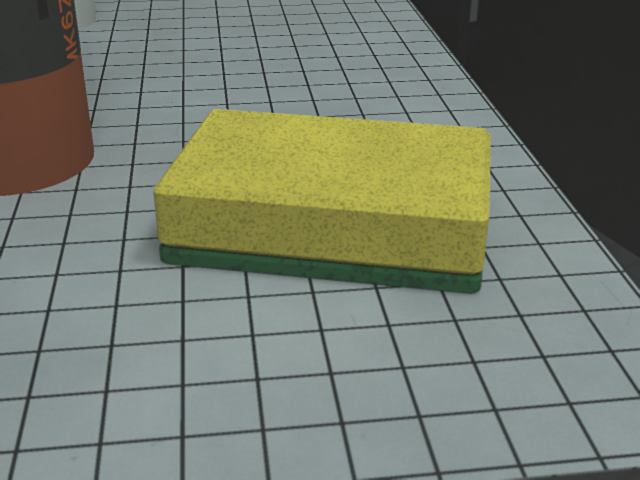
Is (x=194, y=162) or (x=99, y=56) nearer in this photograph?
(x=194, y=162)

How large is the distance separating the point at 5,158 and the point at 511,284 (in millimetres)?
172

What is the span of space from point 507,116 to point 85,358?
2.38m

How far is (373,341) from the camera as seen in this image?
0.778ft

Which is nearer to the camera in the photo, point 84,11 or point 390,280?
point 390,280

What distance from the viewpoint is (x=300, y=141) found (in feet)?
0.93

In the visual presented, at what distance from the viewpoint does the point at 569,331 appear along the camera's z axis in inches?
9.50

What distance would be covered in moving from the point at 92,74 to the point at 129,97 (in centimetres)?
3.6

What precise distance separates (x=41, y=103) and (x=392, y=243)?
0.13 metres

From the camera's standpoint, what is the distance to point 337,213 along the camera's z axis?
0.25 metres

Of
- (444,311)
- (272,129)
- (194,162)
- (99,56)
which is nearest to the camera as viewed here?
(444,311)

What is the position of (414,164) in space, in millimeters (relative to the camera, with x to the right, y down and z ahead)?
(29, -23, 270)

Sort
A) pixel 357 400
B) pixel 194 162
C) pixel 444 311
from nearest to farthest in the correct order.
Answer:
pixel 357 400 → pixel 444 311 → pixel 194 162

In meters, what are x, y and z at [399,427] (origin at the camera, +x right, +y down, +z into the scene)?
(0.019, 0.044, 0.208)

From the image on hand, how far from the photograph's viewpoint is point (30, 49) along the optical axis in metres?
0.29

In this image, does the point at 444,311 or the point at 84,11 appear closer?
the point at 444,311

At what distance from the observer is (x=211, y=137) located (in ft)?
0.94

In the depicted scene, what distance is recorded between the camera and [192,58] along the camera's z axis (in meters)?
0.43

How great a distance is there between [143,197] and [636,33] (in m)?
3.18

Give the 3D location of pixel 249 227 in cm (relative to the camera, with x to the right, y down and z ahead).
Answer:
(-2.0, -0.4, 25.7)

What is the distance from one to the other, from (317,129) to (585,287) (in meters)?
0.10

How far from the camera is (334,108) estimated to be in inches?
14.89

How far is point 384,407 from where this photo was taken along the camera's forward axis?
8.44 inches
